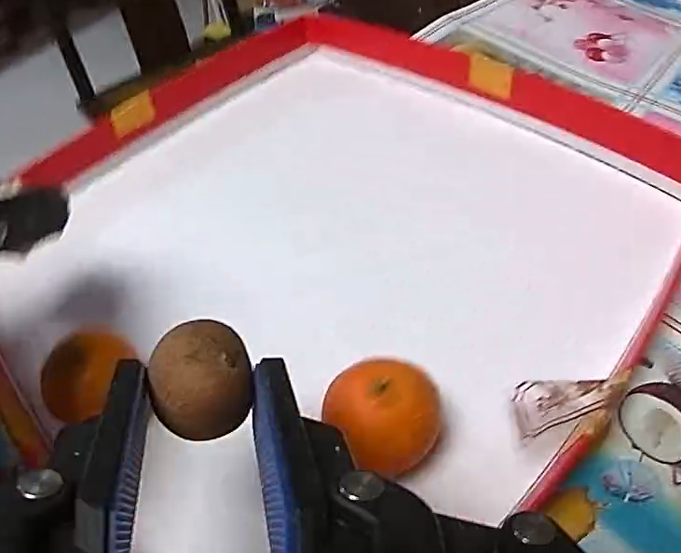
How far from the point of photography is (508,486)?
0.502 ft

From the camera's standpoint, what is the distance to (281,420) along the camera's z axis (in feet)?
0.31

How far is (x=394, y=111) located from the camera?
290 millimetres

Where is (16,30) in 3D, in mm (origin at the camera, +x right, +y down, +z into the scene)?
(-2173, -1720, 3232)

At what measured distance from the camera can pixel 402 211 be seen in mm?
235

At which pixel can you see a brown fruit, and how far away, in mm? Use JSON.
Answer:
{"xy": [199, 380], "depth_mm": 105}

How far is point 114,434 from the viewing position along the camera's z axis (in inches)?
3.28

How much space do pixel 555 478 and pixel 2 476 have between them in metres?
0.18

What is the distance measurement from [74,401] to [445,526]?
12.2cm

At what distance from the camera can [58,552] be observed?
0.200 ft

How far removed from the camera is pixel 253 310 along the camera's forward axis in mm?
206

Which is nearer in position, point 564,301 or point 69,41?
point 564,301

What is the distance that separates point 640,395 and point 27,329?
232 mm

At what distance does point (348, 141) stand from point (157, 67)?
954mm

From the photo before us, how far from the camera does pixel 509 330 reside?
18.9cm

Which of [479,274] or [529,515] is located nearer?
[529,515]

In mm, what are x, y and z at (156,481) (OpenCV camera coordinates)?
(-54, 64, 162)

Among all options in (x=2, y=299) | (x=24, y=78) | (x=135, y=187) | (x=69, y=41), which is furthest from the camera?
(x=24, y=78)
